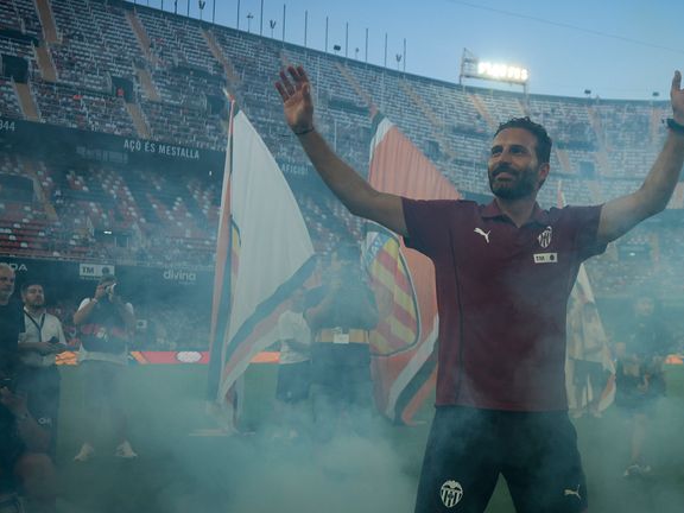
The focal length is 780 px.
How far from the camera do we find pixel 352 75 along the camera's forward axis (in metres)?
41.6

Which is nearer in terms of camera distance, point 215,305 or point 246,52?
point 215,305

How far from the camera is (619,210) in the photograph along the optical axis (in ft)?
9.28

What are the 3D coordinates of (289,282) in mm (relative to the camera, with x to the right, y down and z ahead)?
(-492, 239, 7313)

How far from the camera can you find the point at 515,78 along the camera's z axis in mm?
50206

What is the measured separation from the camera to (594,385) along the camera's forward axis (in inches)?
485

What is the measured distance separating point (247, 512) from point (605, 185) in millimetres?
42266

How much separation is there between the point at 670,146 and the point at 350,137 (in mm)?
35175

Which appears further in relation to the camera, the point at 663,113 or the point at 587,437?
the point at 663,113

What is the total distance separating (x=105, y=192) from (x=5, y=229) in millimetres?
4648

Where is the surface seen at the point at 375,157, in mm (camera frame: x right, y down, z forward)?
(416, -1212, 9507)

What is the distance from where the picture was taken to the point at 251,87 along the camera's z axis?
36.6 m

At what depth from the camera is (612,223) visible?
2.84 m

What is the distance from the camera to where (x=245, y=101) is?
117 feet

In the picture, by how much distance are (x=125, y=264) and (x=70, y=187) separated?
4.28 meters

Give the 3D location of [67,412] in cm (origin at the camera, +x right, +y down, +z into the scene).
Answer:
(-381, 217, 1101)

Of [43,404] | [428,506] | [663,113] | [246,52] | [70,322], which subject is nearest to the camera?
[428,506]

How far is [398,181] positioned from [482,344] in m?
6.73

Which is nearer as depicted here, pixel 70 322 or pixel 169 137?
pixel 70 322

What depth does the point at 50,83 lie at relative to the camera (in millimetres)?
30280

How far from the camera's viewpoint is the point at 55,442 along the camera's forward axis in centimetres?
722

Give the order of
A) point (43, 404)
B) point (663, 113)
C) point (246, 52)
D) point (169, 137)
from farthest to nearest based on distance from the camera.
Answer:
point (663, 113) → point (246, 52) → point (169, 137) → point (43, 404)

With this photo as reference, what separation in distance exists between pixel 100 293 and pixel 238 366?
2157 millimetres
